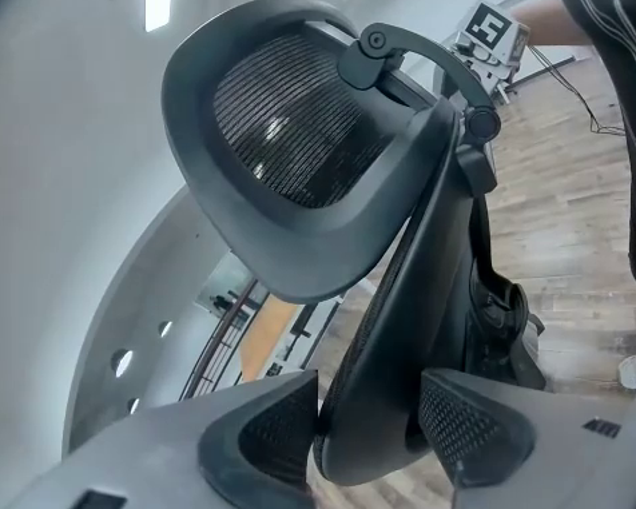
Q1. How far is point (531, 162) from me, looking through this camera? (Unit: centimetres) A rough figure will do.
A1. 110cm

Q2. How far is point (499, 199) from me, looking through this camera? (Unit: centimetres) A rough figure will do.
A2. 123cm

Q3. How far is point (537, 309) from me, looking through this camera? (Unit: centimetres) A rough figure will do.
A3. 59cm

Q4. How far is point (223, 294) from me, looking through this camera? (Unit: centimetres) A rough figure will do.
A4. 746cm

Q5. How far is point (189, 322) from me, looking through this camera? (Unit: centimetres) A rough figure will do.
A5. 649cm

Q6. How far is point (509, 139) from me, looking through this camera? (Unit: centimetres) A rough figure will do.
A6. 153cm

